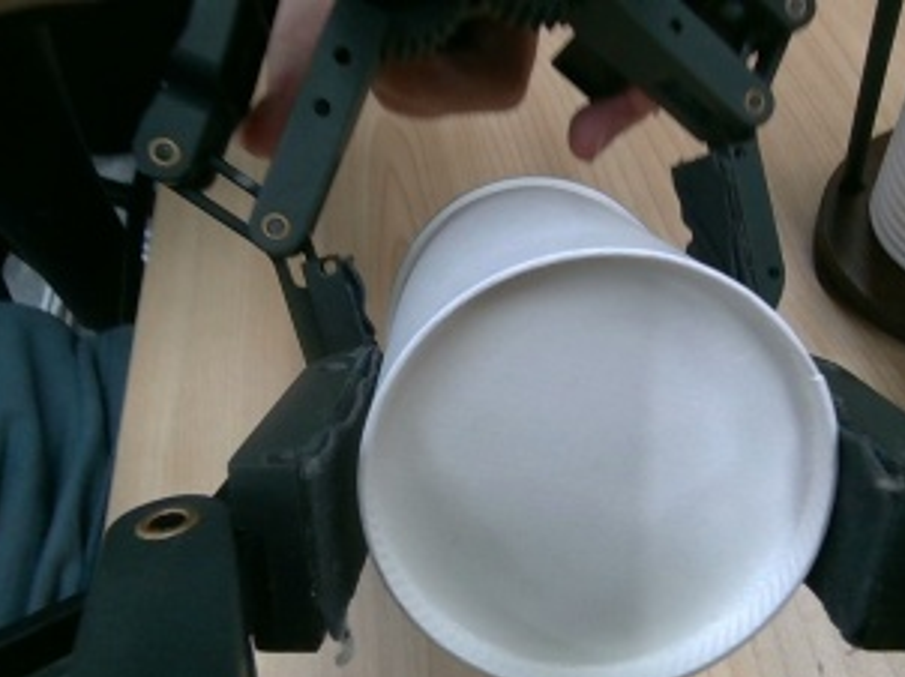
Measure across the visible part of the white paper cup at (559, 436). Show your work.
Physical size ≈ 5.3 cm
Edges: (375, 399), (830, 492)
Size in the image = √((830 - 375)² + (492 - 399)²) = 464 px
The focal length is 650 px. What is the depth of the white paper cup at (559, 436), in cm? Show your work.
Depth = focal length · physical size / size in the image = 650 · 5.3 / 464 = 7.4 cm
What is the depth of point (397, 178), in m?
0.309
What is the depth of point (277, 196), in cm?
12.9
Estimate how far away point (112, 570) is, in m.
0.060
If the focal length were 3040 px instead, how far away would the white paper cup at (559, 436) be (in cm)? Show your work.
Depth = focal length · physical size / size in the image = 3040 · 5.3 / 464 = 34.7 cm
